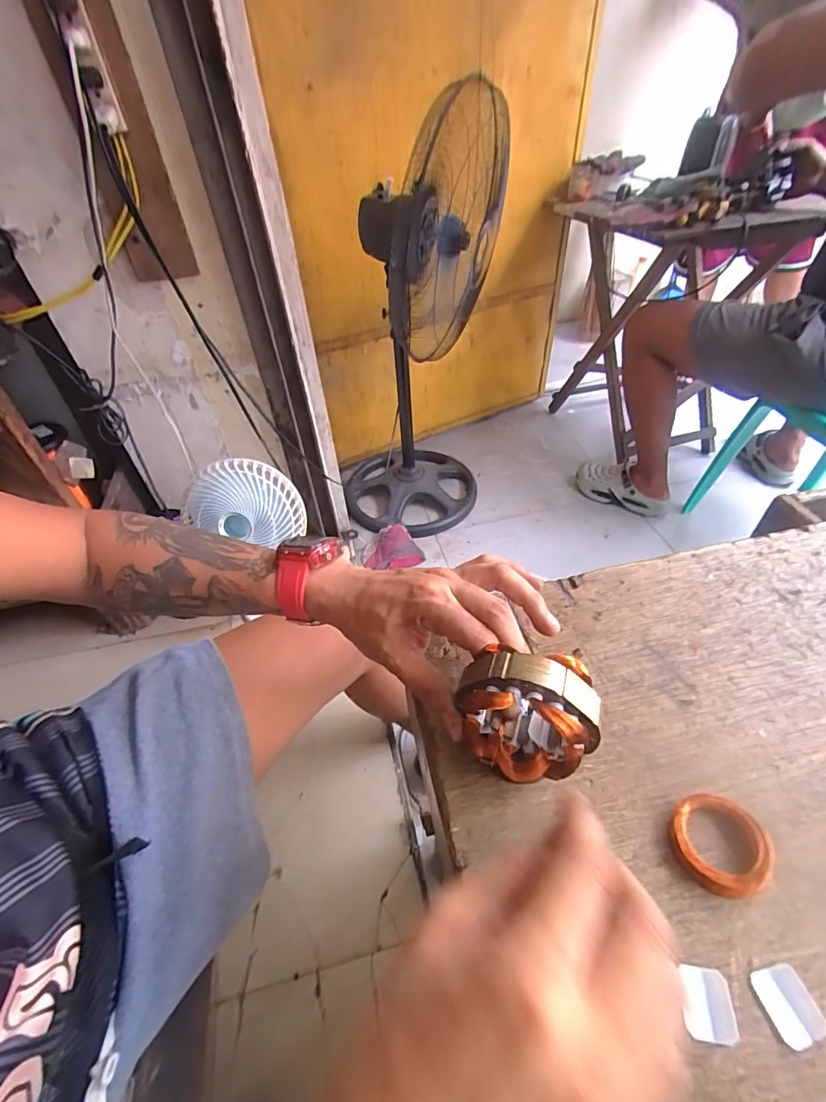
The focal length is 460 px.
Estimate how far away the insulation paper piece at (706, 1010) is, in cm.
20.3
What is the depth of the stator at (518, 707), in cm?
24.5
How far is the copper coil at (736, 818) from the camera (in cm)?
24.0
